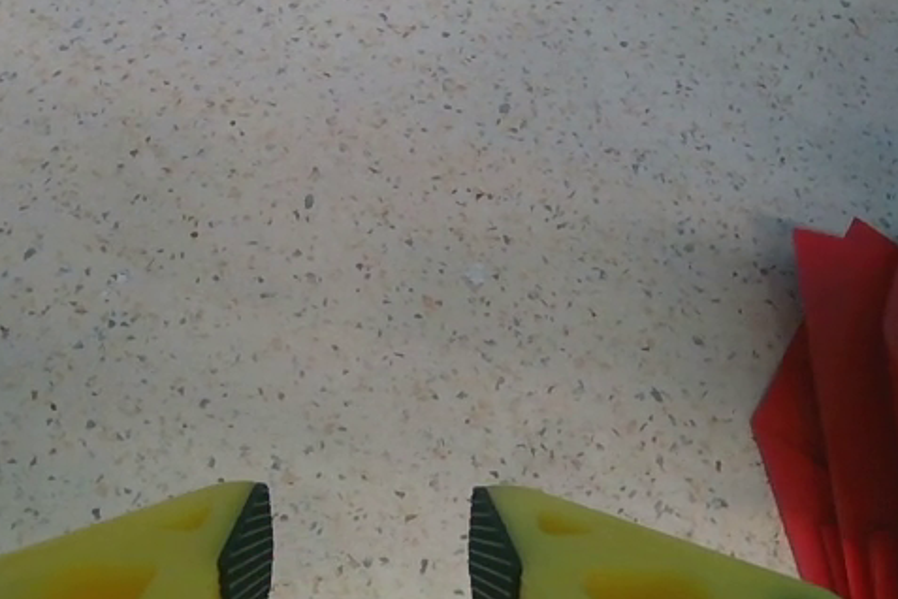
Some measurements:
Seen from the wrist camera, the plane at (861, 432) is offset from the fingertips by six inches right.
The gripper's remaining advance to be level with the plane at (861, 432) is five inches.
